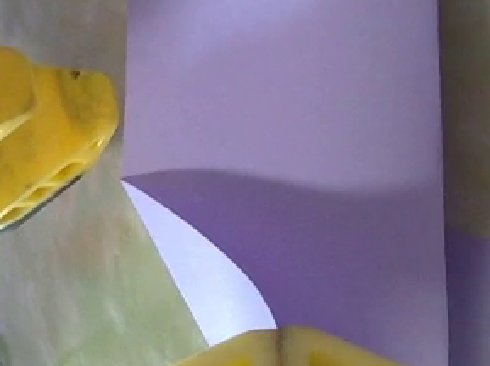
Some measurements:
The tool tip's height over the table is 4.3 centimeters.
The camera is 9.6 centimeters above the table.
